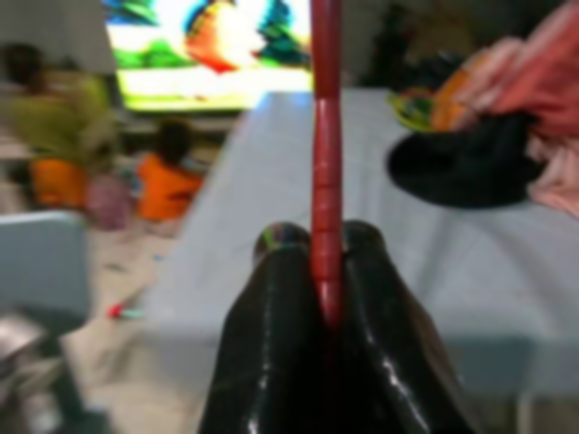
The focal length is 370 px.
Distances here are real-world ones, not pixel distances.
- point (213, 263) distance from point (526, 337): 0.17 m
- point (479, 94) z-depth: 0.39 m
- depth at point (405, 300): 0.06 m
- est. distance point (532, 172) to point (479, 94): 0.12 m
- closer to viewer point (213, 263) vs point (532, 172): Point (213, 263)
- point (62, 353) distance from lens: 0.55 m
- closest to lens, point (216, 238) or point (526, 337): Point (526, 337)
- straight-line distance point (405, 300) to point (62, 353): 0.64 m
